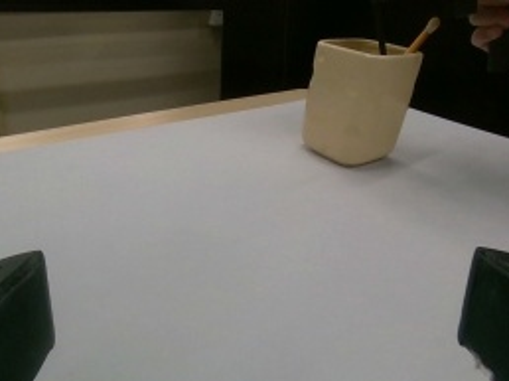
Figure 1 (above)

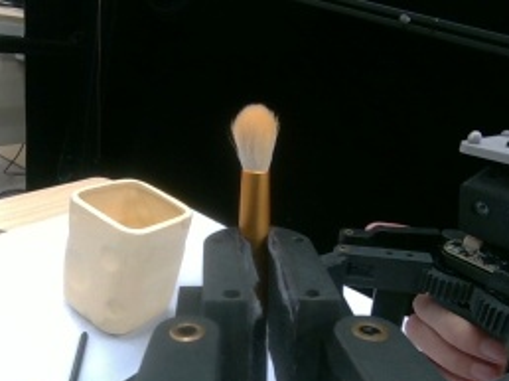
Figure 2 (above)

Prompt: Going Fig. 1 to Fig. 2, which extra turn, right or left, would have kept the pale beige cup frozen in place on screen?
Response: left

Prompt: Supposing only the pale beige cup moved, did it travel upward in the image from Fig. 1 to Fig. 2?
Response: no

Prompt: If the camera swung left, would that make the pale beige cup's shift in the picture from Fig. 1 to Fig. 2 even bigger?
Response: no

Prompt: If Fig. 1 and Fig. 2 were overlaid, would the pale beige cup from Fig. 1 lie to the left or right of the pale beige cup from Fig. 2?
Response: right

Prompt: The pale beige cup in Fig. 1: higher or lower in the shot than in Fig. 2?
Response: higher

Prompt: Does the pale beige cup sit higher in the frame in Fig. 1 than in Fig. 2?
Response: yes

